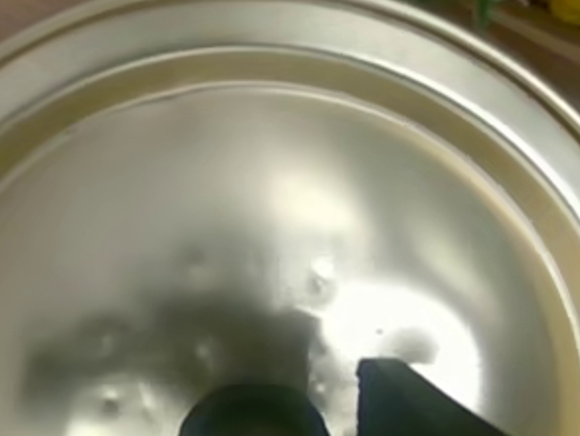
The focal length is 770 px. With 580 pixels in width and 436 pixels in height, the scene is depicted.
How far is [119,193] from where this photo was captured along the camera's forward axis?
0.460 ft

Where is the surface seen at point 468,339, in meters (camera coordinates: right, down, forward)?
(0.033, 0.023, 0.146)

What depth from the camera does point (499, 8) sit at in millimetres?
187

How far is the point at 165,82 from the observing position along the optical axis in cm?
13.8

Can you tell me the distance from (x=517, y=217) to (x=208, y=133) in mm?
60

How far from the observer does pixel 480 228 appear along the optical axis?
146 millimetres

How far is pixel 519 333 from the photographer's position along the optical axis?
0.15 meters

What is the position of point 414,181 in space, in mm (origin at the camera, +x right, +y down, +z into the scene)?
(23, -7, 145)

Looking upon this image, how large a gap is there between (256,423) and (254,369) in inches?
0.61

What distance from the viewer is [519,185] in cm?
14.7

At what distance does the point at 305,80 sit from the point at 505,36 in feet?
0.25

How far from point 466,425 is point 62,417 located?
0.08 metres

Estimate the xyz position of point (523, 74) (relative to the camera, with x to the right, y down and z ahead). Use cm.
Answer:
(4.1, -2.6, 14.0)

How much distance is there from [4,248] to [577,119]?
0.11 metres

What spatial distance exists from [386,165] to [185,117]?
0.04m

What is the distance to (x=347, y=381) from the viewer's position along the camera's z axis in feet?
0.47

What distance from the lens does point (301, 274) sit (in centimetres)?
14.1

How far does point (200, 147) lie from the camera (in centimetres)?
14.1
